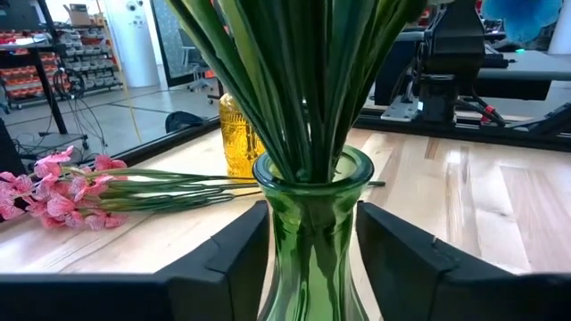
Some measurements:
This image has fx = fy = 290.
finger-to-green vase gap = 29 millimetres
